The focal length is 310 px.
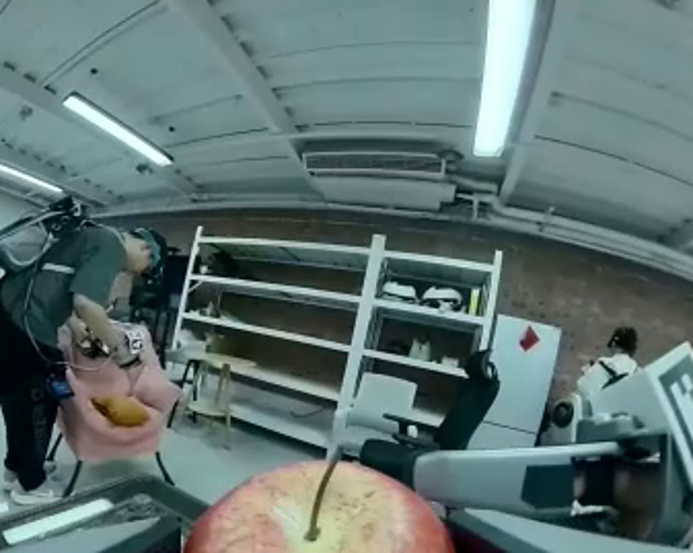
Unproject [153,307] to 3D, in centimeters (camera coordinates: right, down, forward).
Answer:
(-260.8, 30.6, 379.0)

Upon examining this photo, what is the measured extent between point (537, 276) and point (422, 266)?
1.315 metres

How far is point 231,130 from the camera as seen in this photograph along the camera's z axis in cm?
316.8

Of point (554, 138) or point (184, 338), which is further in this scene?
point (184, 338)

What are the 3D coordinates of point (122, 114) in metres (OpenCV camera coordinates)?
(-2.280, -1.884, 2.851)

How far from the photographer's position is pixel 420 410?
262.6cm

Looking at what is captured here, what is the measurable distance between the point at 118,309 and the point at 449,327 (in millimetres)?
4458

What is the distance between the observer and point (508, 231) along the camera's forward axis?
3262 millimetres

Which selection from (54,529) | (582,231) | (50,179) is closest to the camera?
(54,529)

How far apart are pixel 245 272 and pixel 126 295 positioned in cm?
233.4

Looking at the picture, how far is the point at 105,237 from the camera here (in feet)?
3.639

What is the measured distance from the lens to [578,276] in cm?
295.0

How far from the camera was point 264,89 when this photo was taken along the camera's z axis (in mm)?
2451

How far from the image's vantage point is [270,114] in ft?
8.535

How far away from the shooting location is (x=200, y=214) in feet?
14.533

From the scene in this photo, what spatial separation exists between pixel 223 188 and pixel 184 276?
1.505 meters

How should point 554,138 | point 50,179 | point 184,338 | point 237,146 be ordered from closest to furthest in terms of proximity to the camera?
point 554,138, point 184,338, point 237,146, point 50,179

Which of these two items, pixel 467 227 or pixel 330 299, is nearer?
pixel 330 299

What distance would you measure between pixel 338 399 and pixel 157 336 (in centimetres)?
269.1

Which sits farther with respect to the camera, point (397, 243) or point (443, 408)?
point (397, 243)

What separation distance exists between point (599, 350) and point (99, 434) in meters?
4.073

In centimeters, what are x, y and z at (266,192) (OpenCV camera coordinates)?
(-105.8, -116.9, 424.7)

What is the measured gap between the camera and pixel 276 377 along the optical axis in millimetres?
2830
